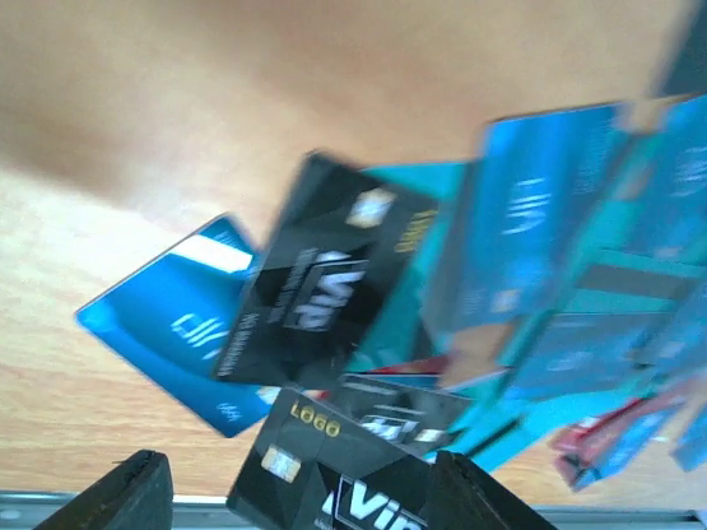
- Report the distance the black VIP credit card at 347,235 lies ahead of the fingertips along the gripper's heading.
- 7.8 cm
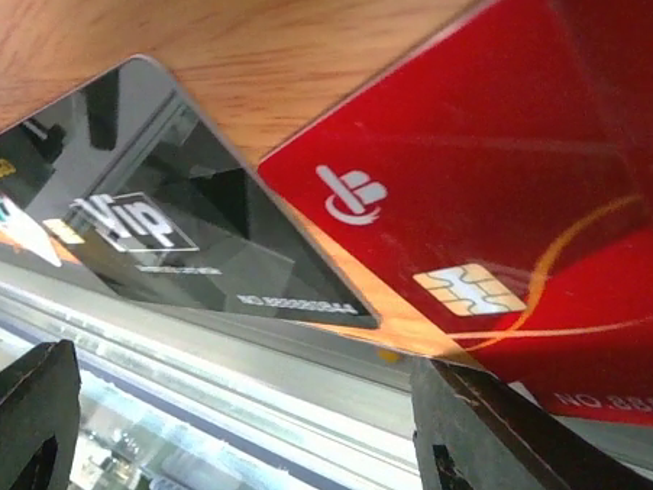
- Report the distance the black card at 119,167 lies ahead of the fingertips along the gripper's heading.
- 1.1 cm
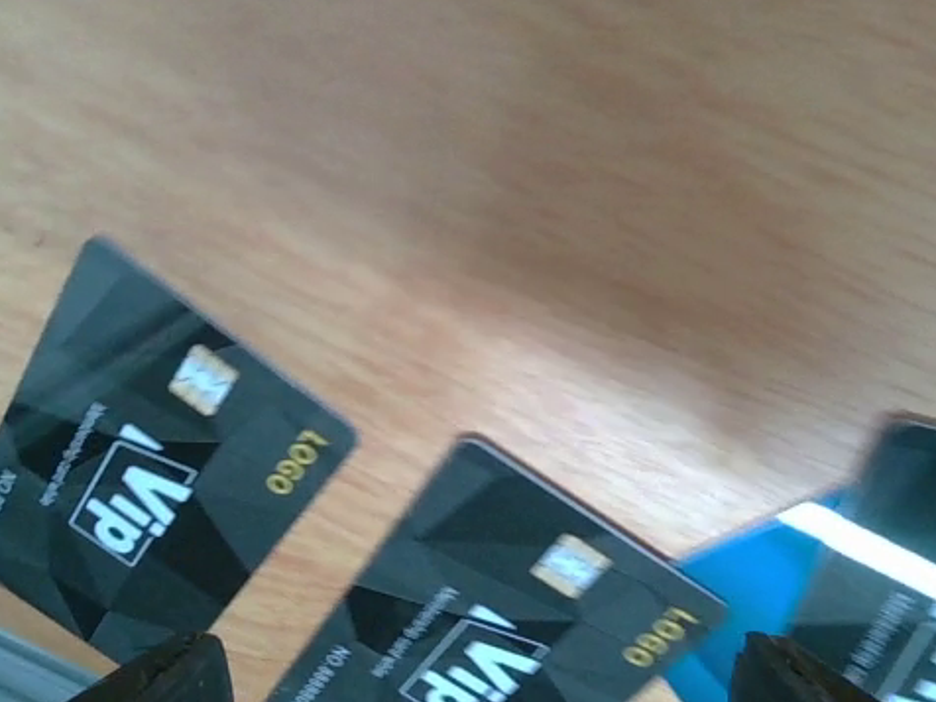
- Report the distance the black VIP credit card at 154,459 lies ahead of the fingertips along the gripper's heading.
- 4.8 cm
